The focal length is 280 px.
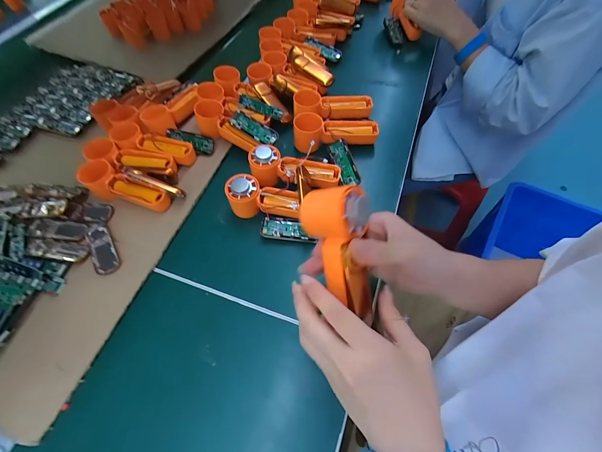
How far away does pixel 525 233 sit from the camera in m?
0.892

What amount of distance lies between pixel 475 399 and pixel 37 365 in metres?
0.445

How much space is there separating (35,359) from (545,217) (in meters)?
1.186

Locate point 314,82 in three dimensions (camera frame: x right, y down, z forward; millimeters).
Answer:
(23, -252, 490)

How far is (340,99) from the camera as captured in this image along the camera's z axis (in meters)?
0.463

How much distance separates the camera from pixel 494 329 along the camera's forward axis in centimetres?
27.8

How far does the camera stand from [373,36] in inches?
24.52

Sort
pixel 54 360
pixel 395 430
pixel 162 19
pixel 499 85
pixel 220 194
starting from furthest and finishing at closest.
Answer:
pixel 162 19, pixel 499 85, pixel 220 194, pixel 54 360, pixel 395 430

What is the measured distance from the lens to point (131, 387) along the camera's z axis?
0.295 meters

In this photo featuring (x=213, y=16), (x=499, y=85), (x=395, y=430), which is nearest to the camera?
(x=395, y=430)

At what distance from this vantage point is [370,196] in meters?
0.705

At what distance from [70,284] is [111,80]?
0.431 meters

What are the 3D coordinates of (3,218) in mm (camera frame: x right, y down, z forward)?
(-426, -11, 400)

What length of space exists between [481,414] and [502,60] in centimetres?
57.4

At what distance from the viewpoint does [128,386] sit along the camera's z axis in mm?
295

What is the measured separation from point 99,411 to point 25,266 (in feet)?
0.682

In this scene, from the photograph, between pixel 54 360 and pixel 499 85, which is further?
pixel 499 85

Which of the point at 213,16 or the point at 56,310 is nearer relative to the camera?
the point at 56,310

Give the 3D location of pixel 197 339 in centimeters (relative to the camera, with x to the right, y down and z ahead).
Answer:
(-11.6, 12.8, 31.5)

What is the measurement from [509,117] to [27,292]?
2.592ft

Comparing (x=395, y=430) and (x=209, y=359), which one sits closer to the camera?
(x=395, y=430)

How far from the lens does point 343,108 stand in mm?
459

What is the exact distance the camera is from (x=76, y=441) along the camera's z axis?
0.891ft
